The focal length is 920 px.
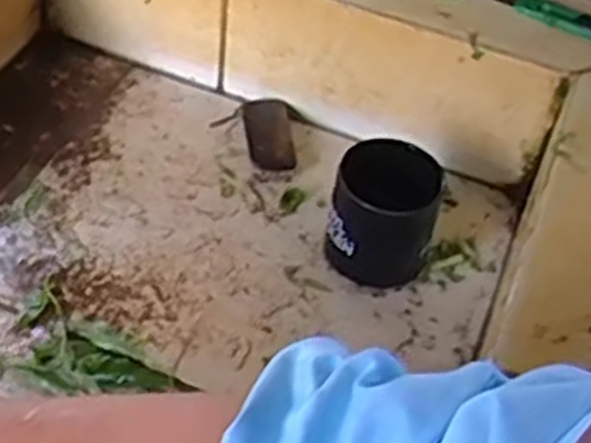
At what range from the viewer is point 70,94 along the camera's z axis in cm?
84.4

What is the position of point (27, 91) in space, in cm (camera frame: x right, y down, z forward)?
(-24.8, -12.1, 84.0)

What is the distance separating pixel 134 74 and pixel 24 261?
24.1 centimetres

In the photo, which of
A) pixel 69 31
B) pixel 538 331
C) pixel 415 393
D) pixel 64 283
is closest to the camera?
pixel 415 393

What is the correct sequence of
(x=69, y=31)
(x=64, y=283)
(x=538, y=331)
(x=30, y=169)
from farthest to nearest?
(x=69, y=31)
(x=30, y=169)
(x=64, y=283)
(x=538, y=331)

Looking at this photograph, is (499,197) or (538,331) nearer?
(538,331)

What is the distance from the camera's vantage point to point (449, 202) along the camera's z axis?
2.623ft

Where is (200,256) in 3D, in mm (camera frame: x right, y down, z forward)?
(-76, 28, 730)

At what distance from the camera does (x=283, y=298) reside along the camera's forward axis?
2.331ft

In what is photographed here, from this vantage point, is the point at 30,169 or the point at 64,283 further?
the point at 30,169

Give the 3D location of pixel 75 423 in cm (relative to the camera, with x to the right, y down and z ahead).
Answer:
(-9.2, 8.4, 38.2)

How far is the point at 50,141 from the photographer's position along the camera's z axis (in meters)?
0.81

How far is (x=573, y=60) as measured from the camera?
718 mm

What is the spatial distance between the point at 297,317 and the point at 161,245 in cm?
12.5

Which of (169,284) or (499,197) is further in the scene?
(499,197)

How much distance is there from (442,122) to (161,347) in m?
0.31

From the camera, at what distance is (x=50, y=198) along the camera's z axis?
75.9cm

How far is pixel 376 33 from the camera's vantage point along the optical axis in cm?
75.5

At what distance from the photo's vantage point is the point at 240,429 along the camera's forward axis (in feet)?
1.23

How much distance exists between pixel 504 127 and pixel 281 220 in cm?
20.0

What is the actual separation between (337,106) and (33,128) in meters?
0.27

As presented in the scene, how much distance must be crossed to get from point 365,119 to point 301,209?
4.50 inches

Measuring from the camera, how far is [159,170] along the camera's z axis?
0.80 metres
